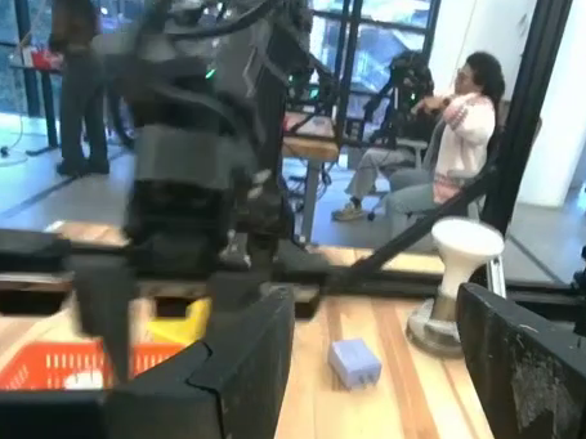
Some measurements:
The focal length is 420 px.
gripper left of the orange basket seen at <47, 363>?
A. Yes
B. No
B. No

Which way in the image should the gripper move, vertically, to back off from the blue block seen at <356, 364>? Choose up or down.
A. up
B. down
A. up

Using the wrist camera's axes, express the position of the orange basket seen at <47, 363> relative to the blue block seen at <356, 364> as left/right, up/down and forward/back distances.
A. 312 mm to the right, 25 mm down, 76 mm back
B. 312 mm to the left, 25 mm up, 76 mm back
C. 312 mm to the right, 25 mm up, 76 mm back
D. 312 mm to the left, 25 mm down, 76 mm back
B. 312 mm to the left, 25 mm up, 76 mm back

